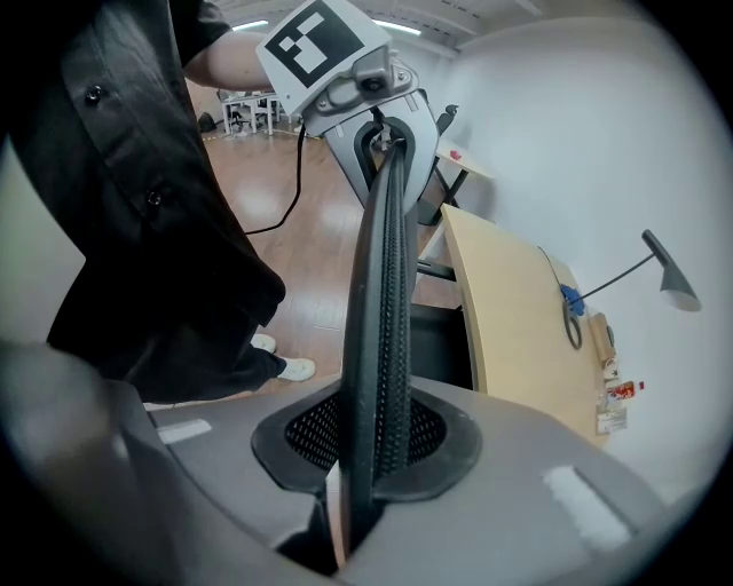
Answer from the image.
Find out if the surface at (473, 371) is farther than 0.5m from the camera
no

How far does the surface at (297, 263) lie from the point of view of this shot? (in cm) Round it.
Estimated at 121cm.

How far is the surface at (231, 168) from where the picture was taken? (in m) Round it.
Looks like 1.67m.

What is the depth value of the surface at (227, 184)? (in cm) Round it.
That's 150cm.

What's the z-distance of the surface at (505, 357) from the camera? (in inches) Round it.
Estimated at 13in.

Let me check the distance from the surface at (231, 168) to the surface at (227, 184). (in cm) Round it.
The distance is about 47cm.

